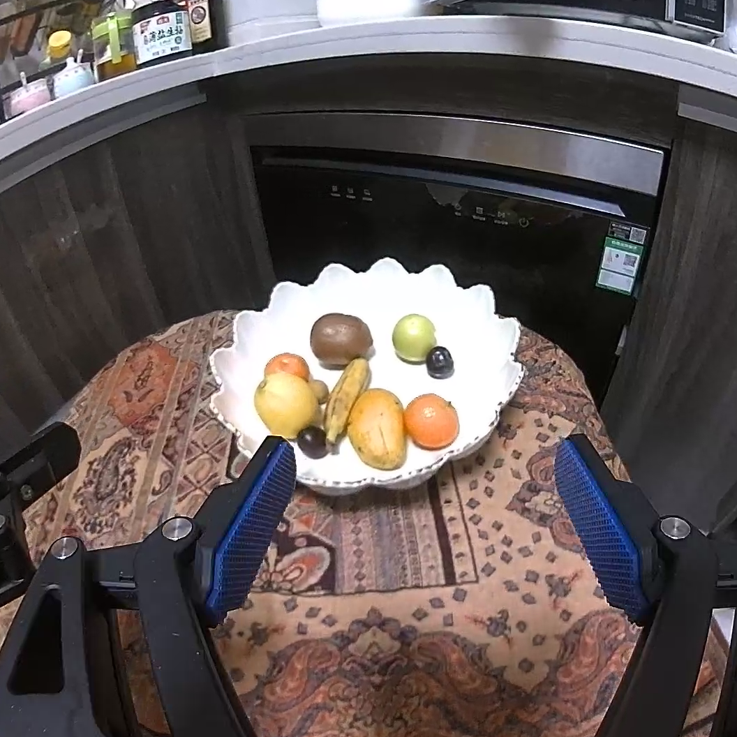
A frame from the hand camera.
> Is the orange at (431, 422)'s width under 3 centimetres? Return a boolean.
False
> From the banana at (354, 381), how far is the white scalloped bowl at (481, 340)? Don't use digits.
Thirteen centimetres.
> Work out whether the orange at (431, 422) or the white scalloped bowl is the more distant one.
The white scalloped bowl.
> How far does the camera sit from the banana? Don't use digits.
Thirty-nine centimetres.
